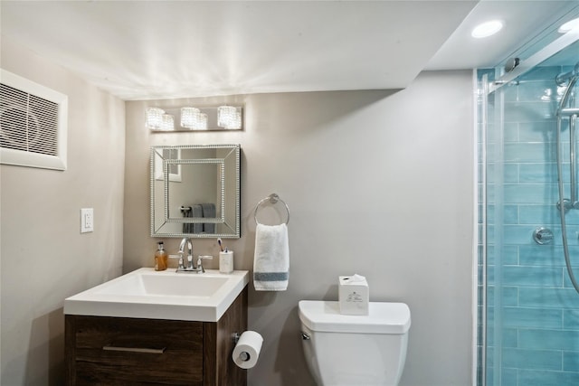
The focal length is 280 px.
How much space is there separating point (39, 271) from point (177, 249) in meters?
0.63

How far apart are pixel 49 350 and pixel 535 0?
2.40m

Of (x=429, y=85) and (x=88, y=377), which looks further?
(x=429, y=85)

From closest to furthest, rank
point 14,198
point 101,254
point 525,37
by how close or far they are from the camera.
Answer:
point 14,198 → point 525,37 → point 101,254

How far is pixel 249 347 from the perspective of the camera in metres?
1.24

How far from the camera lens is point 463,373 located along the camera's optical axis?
4.98ft

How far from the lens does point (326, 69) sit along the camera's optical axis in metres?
1.33

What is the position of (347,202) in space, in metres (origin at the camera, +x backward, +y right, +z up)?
(-1.58, 0.33, -0.05)

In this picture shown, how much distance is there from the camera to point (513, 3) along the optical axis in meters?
1.04

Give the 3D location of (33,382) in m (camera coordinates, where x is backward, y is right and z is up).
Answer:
(-1.16, -1.06, -0.79)

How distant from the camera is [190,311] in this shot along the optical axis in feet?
3.58

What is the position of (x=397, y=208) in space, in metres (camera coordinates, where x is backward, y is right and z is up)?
(-1.56, 0.60, -0.09)

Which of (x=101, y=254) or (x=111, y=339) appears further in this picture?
(x=101, y=254)

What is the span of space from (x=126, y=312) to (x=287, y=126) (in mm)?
1175

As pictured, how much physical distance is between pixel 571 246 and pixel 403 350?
854mm

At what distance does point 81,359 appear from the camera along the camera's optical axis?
1.13m

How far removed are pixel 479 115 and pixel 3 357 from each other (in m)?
2.39

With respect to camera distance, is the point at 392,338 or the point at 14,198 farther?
the point at 392,338

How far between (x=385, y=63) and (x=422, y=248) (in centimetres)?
97

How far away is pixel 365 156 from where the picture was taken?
1.57m

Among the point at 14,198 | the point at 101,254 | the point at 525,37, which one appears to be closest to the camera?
the point at 14,198

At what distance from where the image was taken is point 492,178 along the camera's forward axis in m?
1.50

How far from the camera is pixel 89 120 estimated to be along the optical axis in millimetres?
1443
